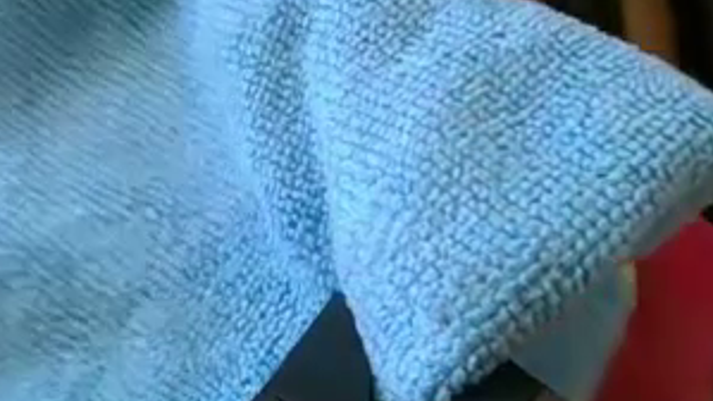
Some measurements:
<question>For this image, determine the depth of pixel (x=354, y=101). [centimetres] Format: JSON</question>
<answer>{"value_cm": 10.9}</answer>
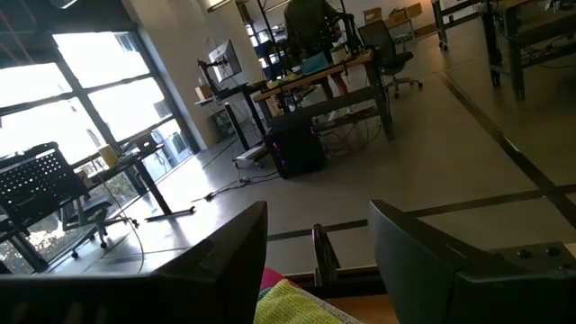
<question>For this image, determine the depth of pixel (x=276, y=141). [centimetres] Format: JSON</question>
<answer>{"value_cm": 315.1}</answer>
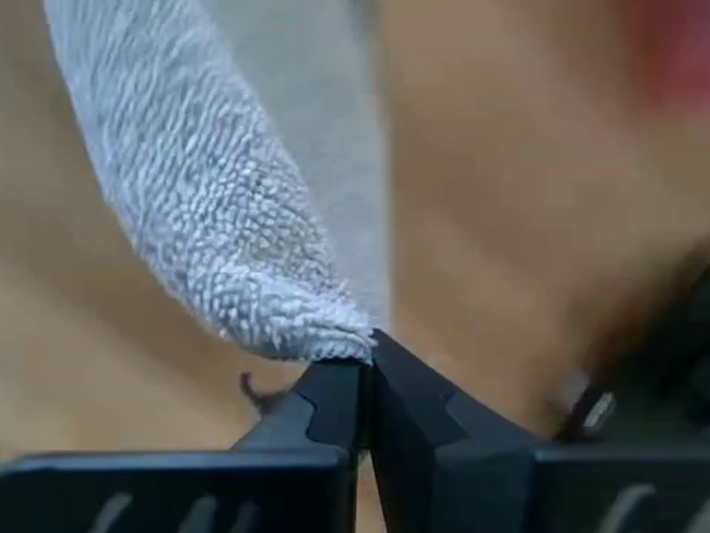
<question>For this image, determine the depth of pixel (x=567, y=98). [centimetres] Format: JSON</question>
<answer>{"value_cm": 23.0}</answer>
